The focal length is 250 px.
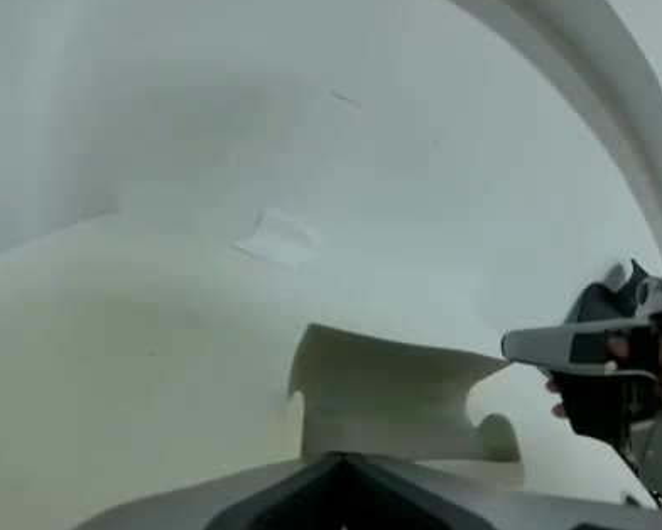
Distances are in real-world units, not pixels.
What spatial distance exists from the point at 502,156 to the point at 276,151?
1.431ft

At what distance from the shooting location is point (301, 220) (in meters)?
0.466

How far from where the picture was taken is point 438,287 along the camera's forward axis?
539 millimetres

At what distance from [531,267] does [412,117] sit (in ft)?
1.508

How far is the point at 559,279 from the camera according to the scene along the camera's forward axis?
574 millimetres

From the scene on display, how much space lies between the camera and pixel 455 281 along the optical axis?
1.766 ft

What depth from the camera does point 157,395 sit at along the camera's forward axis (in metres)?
0.121

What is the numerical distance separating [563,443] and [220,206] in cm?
61.3

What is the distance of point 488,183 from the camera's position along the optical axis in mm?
478

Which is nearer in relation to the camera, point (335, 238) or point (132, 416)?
point (132, 416)

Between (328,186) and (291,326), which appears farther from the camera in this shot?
(328,186)

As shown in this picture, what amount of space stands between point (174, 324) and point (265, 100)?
0.383 m

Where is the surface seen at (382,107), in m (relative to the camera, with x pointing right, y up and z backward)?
(0.083, 0.276, -0.423)

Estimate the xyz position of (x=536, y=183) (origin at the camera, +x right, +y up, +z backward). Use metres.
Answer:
(0.451, 0.210, -0.484)

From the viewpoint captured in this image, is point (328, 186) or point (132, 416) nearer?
point (132, 416)

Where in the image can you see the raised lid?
[390,394]

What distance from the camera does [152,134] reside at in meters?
0.389

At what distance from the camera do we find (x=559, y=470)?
0.456ft
